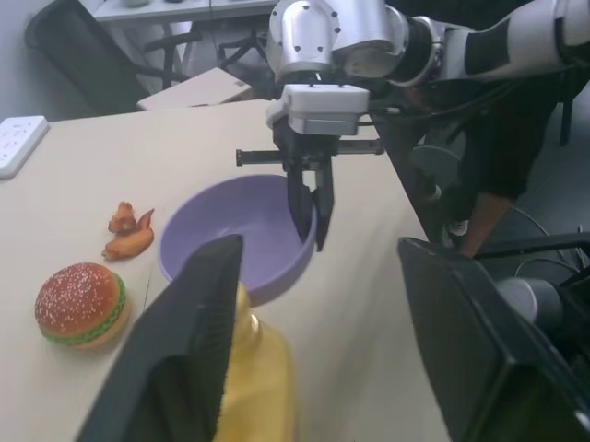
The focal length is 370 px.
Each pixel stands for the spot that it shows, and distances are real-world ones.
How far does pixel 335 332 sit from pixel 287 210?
0.156 meters

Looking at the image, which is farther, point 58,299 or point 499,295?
point 58,299

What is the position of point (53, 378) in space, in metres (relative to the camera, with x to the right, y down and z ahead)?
(-0.255, 0.166, 0.379)

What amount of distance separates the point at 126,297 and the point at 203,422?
1.318ft

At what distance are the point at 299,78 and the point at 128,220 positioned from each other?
358mm

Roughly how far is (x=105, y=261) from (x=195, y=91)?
2.243ft

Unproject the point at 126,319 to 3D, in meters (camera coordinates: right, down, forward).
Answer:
(-0.193, 0.112, 0.414)

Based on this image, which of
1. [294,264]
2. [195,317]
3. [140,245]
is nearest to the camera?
[195,317]

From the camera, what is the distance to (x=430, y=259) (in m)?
0.080

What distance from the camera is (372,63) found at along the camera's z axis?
12.41 inches

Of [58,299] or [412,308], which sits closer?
[412,308]

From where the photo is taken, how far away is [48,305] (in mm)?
369

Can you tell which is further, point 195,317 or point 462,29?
point 462,29

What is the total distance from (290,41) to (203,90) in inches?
32.69

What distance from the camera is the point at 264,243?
12.24 inches

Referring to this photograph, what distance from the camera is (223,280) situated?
7.5cm

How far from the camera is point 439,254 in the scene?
8.1 cm

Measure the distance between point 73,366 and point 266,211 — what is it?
277mm

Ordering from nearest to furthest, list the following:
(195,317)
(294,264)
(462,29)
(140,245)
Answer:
(195,317) → (294,264) → (462,29) → (140,245)

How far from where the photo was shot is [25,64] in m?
0.892

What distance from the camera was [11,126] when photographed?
28.56 inches

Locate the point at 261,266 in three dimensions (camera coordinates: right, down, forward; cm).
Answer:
(-2.7, 3.6, 29.5)

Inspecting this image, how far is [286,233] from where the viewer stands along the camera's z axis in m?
0.311
